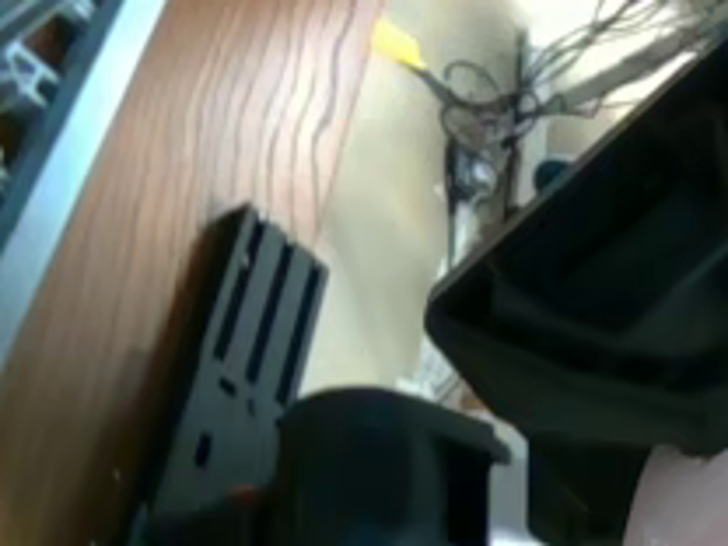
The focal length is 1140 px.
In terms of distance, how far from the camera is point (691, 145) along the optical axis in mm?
143

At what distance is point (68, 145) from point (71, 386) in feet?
0.327

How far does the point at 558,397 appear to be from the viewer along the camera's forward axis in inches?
5.32

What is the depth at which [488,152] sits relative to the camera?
279.7cm

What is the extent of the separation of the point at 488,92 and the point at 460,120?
0.584 feet

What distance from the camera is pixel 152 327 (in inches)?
21.38

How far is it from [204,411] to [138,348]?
4.4 cm

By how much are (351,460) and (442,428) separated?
0.037 metres

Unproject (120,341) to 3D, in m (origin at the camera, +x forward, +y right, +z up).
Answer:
(0.526, -0.104, -0.031)

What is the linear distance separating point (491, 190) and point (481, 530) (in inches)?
93.53

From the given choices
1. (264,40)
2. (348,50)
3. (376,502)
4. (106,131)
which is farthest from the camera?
(348,50)

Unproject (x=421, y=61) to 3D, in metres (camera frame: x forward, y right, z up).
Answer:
(2.672, 0.144, 0.483)

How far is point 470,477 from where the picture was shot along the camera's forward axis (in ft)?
1.288

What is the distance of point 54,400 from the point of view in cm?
49.0

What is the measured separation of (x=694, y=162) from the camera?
0.141m

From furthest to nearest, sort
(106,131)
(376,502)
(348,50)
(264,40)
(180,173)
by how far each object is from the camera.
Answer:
(348,50), (264,40), (180,173), (106,131), (376,502)

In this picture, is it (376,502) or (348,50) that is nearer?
(376,502)

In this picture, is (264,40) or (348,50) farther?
(348,50)

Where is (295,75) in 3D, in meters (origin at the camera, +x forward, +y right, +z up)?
(0.696, -0.036, 0.115)

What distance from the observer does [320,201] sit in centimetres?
67.3

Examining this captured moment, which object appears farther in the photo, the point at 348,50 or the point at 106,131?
the point at 348,50

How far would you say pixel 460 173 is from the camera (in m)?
2.657

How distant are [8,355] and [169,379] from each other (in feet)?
0.258
